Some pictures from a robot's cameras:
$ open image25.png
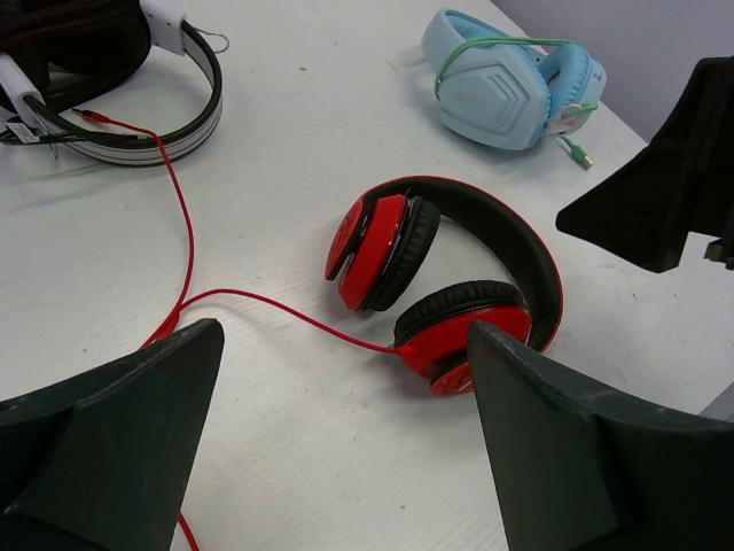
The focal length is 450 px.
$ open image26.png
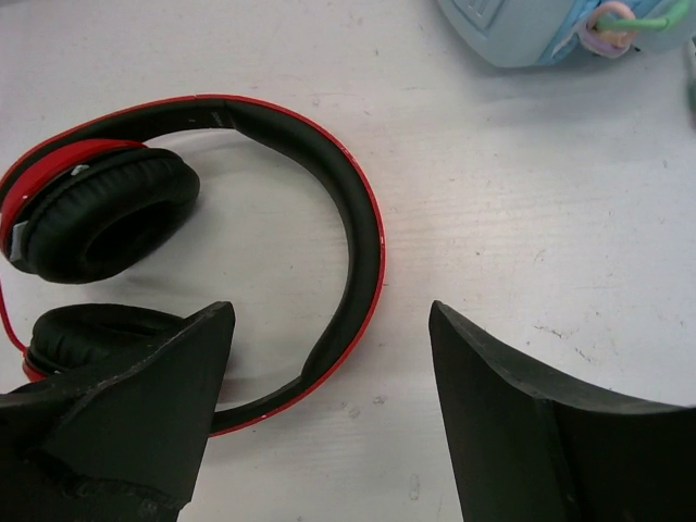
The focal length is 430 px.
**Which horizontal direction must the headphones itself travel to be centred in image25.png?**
Left.

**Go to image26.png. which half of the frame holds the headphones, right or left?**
Left.

